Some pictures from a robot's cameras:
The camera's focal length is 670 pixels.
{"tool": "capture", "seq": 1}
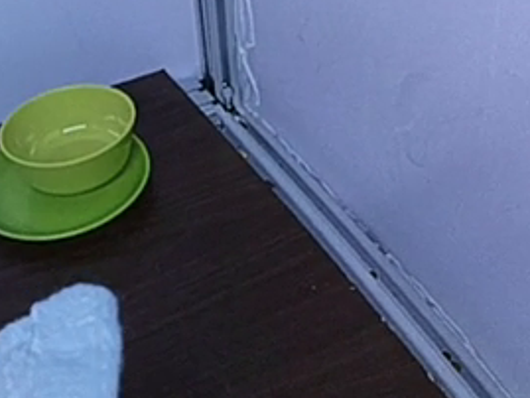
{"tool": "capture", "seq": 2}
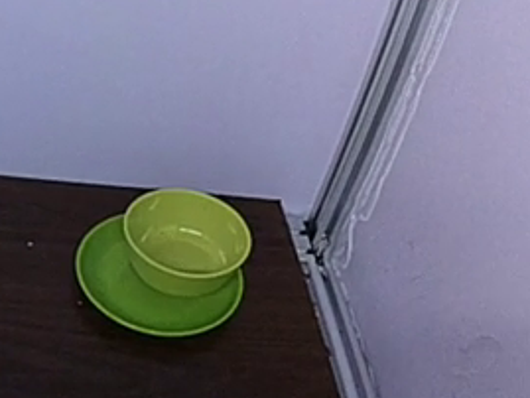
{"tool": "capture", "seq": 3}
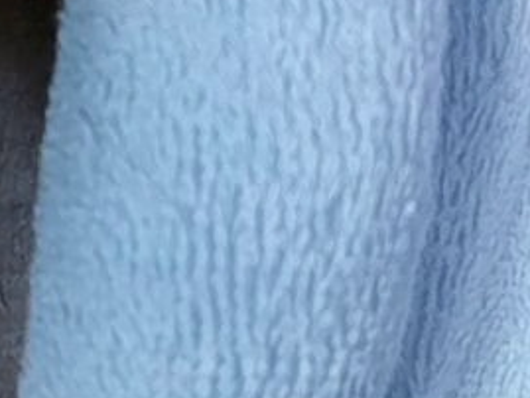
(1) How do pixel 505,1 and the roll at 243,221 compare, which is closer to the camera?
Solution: The roll at 243,221.
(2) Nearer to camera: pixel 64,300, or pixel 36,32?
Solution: Pixel 64,300.
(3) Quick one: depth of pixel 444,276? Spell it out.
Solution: Three inches.
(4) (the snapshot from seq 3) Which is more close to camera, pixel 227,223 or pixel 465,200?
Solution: Pixel 227,223.
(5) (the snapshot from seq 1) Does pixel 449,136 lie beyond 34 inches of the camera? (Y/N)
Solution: N.
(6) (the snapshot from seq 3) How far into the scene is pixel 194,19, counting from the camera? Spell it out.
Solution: Two inches.
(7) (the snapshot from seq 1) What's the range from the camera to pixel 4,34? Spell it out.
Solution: Twenty-three inches.
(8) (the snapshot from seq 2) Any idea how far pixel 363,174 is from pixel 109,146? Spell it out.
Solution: Ten inches.
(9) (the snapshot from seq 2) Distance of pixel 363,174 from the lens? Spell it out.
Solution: Twenty-eight inches.
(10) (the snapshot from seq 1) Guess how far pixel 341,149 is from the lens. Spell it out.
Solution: Twenty-two inches.
